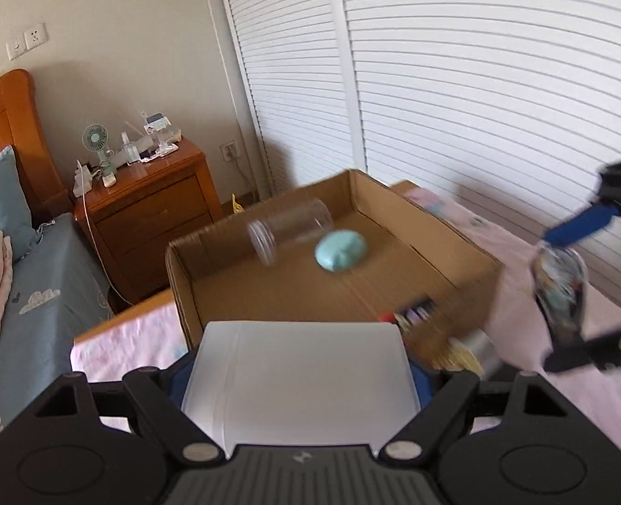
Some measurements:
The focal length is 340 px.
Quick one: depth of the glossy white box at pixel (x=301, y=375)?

4.4 inches

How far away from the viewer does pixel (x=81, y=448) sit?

1.9 inches

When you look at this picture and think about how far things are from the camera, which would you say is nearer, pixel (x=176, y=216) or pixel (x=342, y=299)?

pixel (x=342, y=299)

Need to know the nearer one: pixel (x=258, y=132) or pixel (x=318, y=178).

pixel (x=318, y=178)

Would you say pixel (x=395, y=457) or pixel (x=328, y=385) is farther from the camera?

pixel (x=328, y=385)

